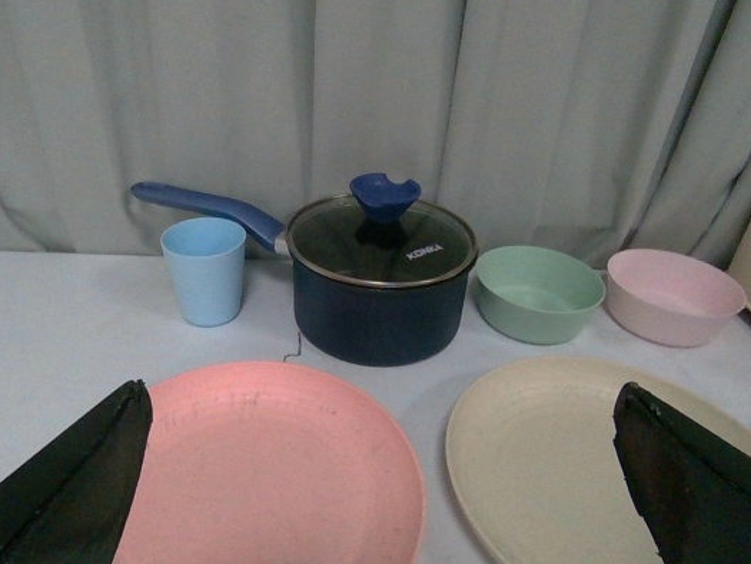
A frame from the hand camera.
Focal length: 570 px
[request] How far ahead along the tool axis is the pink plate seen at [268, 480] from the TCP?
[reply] 0.189 m
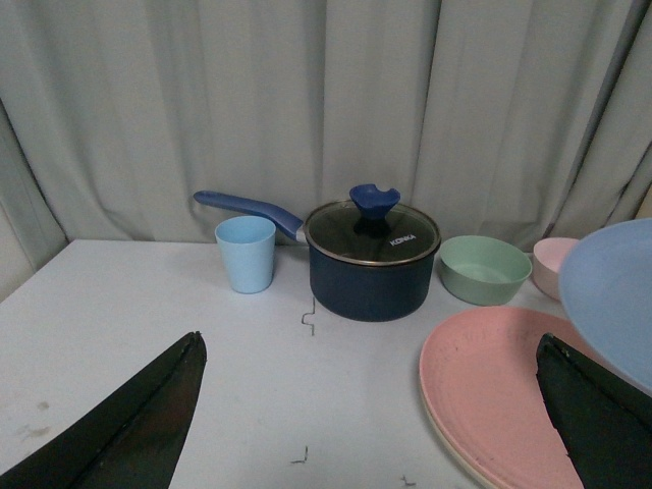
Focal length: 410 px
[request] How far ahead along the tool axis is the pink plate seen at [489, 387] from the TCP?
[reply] 0.203 m
